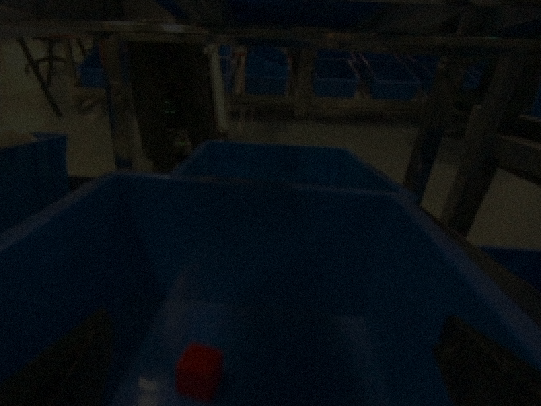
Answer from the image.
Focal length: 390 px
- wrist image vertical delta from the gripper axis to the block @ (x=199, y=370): Down: 223 millimeters.
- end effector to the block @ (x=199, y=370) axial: 176 millimeters.
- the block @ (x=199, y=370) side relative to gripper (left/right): Left.
